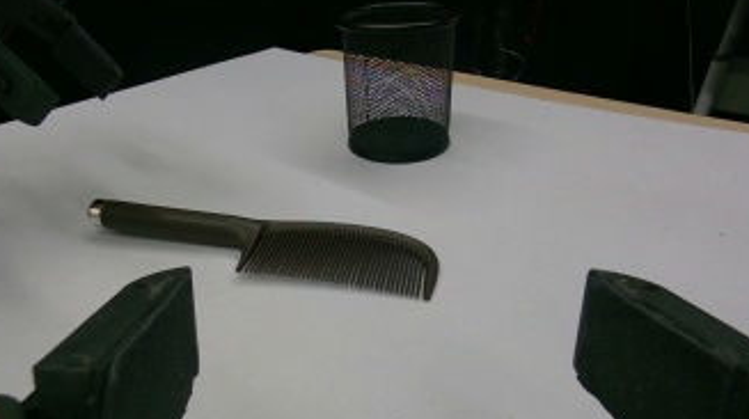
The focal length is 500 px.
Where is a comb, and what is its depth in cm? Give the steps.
Pixel: (282, 239)
Endpoints: (95, 220), (438, 269)
Size in pixels = √((438 - 95)² + (269 - 220)²) = 346 px
True size ≈ 21.1 cm
Distance = focal length · true size / size in pixels = 500 · 21.1 / 346 = 30.5 cm
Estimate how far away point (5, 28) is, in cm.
29.1
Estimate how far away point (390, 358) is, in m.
0.221
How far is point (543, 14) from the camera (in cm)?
182.7
